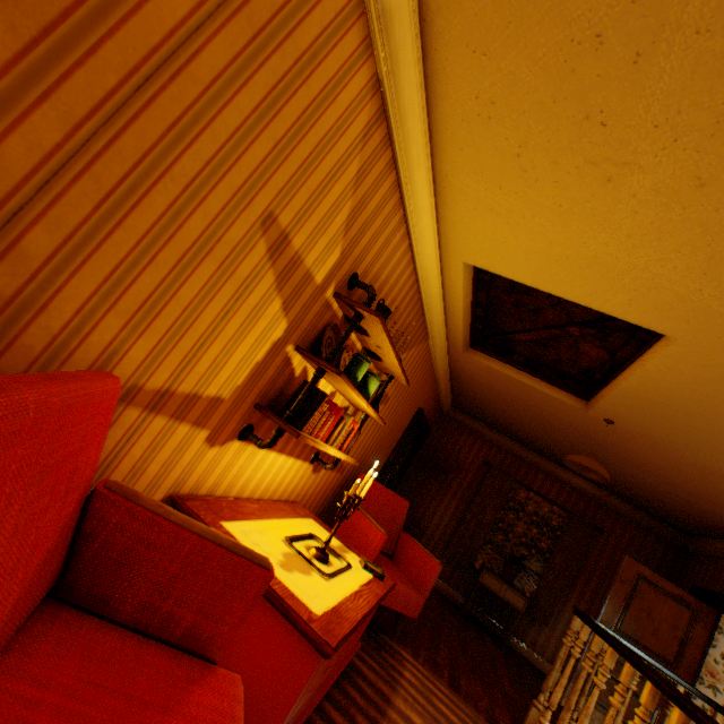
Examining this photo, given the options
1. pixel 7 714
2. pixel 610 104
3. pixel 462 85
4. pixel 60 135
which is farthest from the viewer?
pixel 462 85

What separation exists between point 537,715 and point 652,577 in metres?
3.09

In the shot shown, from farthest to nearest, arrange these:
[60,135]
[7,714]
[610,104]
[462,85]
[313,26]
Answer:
1. [462,85]
2. [610,104]
3. [313,26]
4. [60,135]
5. [7,714]

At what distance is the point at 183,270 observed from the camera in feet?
4.67

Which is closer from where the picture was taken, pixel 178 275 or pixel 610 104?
pixel 178 275

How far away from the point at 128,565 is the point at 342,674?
2167 mm

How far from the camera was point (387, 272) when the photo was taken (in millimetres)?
2838

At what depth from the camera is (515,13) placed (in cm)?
147

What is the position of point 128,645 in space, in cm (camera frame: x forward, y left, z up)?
(110, 71, -86)

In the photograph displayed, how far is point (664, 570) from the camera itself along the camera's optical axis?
6.12 metres

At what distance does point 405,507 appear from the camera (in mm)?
4504

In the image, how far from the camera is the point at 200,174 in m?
1.31

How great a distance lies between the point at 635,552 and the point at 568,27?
7809 millimetres

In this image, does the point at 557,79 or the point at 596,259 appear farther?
the point at 596,259

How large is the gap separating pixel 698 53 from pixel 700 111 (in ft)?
0.70

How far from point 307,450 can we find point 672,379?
302 centimetres

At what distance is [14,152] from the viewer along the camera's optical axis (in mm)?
904

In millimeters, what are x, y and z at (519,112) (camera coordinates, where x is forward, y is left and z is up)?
(1797, -783, 1238)

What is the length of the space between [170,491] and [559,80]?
2.72 m

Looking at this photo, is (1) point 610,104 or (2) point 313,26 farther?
(1) point 610,104

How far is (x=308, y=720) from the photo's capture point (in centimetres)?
200

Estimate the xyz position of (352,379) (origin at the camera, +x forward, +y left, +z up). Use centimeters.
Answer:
(254, 7, -12)

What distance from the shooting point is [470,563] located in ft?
22.1
